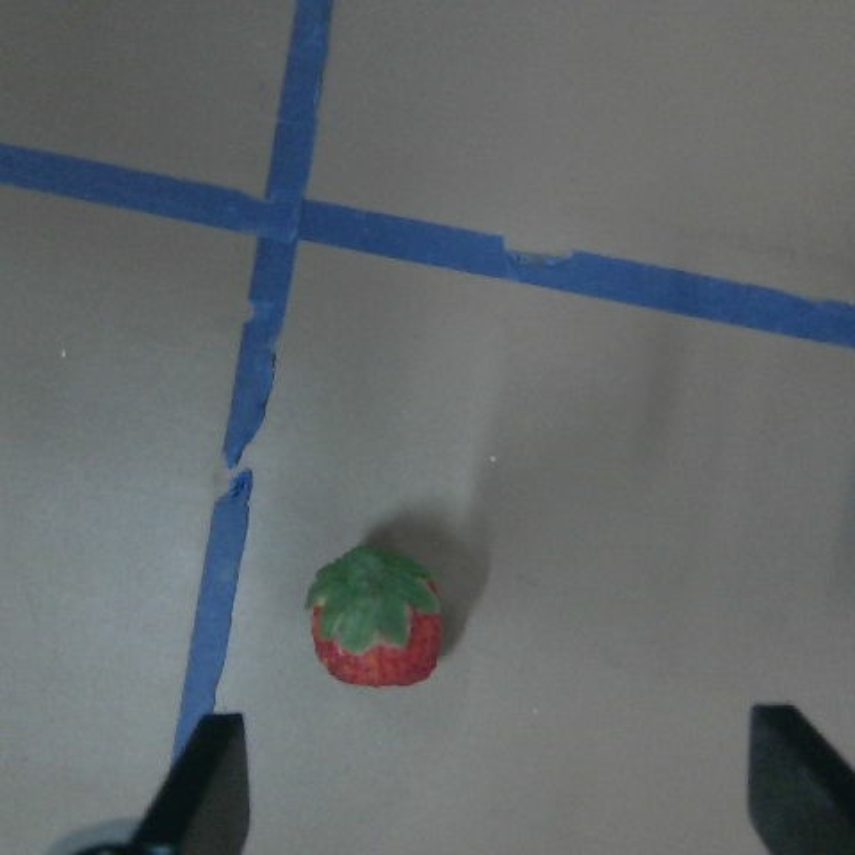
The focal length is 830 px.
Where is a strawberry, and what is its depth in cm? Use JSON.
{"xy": [374, 601], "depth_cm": 18.5}
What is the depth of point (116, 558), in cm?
21.8
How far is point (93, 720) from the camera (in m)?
0.23
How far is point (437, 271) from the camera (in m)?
0.20
